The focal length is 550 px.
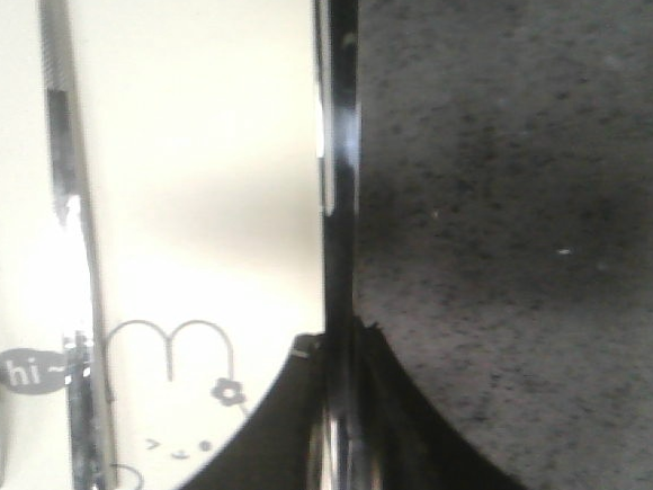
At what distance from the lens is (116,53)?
0.607ft

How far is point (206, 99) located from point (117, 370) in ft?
0.34

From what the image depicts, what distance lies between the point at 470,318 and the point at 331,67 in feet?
0.42

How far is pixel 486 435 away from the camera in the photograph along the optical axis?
0.21m

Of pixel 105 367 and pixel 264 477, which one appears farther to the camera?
pixel 105 367

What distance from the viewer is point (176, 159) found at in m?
0.19

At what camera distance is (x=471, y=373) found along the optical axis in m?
0.20

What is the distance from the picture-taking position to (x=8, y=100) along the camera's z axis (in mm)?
189

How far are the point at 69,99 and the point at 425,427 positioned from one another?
0.546 feet

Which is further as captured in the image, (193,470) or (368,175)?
(193,470)

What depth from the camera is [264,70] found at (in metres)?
0.18

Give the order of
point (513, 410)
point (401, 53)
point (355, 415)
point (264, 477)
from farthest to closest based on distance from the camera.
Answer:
1. point (513, 410)
2. point (401, 53)
3. point (355, 415)
4. point (264, 477)

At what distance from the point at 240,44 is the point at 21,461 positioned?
17.5 cm

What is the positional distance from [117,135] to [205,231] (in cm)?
4.4

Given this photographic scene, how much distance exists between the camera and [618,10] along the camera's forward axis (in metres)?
0.18

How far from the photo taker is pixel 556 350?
7.86 inches

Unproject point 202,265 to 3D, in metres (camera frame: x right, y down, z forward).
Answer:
(-0.044, 0.007, 0.198)

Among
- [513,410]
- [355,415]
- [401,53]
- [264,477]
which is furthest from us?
[513,410]

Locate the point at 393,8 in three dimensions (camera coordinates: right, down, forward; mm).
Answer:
(22, -78, 181)

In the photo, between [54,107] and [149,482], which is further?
[149,482]

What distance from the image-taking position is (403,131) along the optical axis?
18.8 centimetres

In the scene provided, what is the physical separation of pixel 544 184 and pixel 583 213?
1.7cm

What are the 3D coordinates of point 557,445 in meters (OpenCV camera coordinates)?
(0.084, 0.073, 0.206)
